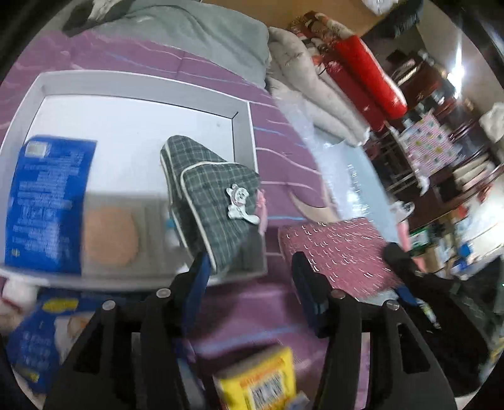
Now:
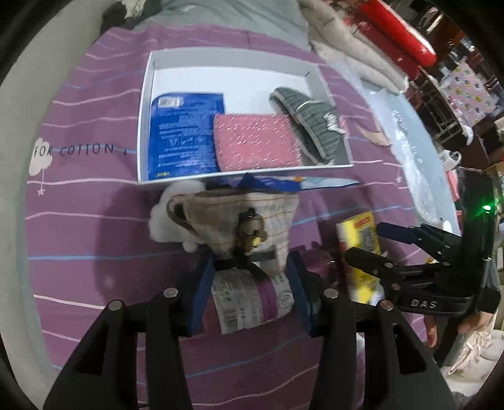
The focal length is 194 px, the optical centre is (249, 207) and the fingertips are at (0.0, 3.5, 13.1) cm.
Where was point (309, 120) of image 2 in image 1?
[197, 193]
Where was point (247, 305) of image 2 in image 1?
out of view
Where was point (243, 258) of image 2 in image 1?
out of view
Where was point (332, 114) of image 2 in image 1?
[242, 188]
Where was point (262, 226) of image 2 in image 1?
out of view
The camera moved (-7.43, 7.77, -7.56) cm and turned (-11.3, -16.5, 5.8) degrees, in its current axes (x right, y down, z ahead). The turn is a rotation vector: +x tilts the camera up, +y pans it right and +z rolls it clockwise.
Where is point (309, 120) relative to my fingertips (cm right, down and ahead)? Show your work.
In image 1: (197, 193)
Lens distortion: too large to triangulate
Depth by eye ≈ 21.7 cm
Right of the camera ≈ 7.5 cm
Down from the camera ≈ -11.0 cm
From the fingertips = (right, down, depth) - fingertips = (7.5, -11.0, 21.7) - (0.0, 3.5, 13.1) = (7.5, -14.5, 8.6) cm
If I closed now, would that point be between the fingertips? no
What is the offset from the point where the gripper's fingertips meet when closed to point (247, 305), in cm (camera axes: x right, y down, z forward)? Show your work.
In image 1: out of view, so can't triangulate
Depth by eye ≈ 12.8 cm
Right of the camera ≈ -0.2 cm
Down from the camera ≈ 7.0 cm
From the fingertips = (right, down, depth) - fingertips = (-0.2, 7.0, 12.8) - (0.0, 3.5, 13.1) = (-0.2, 3.5, -0.3) cm
If I closed now, would that point be between the fingertips? no
